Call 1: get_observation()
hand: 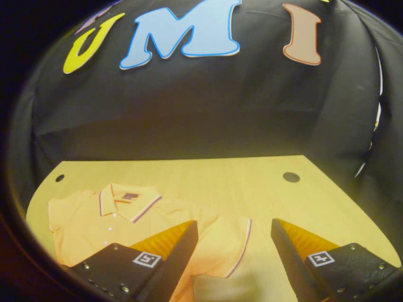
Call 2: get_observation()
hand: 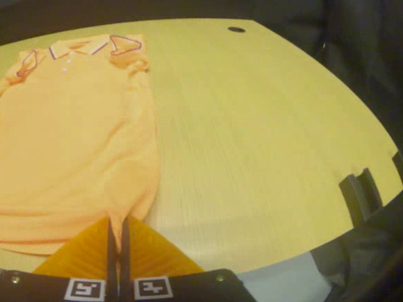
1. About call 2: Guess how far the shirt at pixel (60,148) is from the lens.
22.2 cm.
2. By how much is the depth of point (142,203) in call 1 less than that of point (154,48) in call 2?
13.3 cm.
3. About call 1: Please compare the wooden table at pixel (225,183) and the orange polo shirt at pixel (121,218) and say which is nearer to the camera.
The orange polo shirt.
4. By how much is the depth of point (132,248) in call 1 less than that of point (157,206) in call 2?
12.8 cm.
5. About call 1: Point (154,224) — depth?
26.2 cm.
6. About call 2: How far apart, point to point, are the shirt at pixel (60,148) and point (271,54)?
49.6 cm.
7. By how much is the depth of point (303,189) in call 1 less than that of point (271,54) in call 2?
16.1 cm.
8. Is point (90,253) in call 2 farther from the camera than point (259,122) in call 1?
No.
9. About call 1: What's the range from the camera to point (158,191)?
36.5 cm.
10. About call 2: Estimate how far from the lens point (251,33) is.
58.1 cm.
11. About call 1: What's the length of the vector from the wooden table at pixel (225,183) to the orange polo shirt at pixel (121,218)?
27.4 cm.
